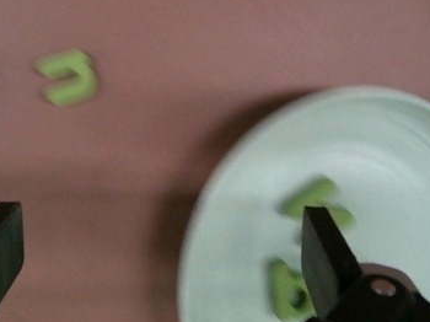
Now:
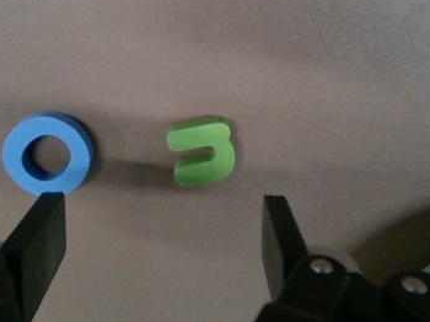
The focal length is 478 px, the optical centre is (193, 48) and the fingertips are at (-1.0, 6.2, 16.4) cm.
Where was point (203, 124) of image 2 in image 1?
[68, 55]
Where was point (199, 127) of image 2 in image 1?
[65, 56]
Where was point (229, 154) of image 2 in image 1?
[92, 77]
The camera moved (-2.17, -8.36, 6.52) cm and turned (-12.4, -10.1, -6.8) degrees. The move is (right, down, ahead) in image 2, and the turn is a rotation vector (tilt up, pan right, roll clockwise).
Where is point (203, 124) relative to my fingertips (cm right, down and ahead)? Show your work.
Match in image 1: (68, 55)
Lens distortion: small
With the camera's turn undone = (68, 55) rotated by (12.4, 10.1, 6.8) degrees = (159, -58)
Parallax in y = -58 − 124 = -182 px
Pixels from centre = -58 − 48 = -106 px
Depth = (focal length × move down − pixels from centre × move ahead) / parallax = (478 × (-8.36) − (-106) × 6.52) / (-182) = (-3996.08 − (-691.12)) / (-182) = -3304.96 / (-182) = 18.2 cm
Right of the camera = (x − centre x) × depth / focal length = (203 − 193) × 18.2 / 478 = 0.4 cm
Down from the camera = (y − centre y) × depth / focal length = (124 − 48) × 18.2 / 478 = 2.9 cm
Offset = (right, down, depth) − fingertips = (0.4, 2.9, 18.2) − (-1.0, 6.2, 16.4) = (1.4, -3.3, 1.8) cm
Would the fingertips close on that exact spot? no
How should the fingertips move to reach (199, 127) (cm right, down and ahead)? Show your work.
Match in image 1: (65, 56)
Lens distortion: small
With the camera's turn undone = (65, 56) rotated by (12.4, 10.1, 6.8) degrees = (156, -58)
Parallax in y = -58 − 127 = -185 px
Pixels from centre = -58 − 48 = -106 px
Depth = (focal length × move down − pixels from centre × move ahead) / parallax = (478 × (-8.36) − (-106) × 6.52) / (-185) = (-3996.08 − (-691.12)) / (-185) = -3304.96 / (-185) = 17.9 cm
Right of the camera = (x − centre x) × depth / focal length = (199 − 193) × 17.9 / 478 = 0.2 cm
Down from the camera = (y − centre y) × depth / focal length = (127 − 48) × 17.9 / 478 = 3.0 cm
Offset = (right, down, depth) − fingertips = (0.2, 3.0, 17.9) − (-1.0, 6.2, 16.4) = (1.2, -3.2, 1.5) cm
Would the fingertips close on that exact spot? no
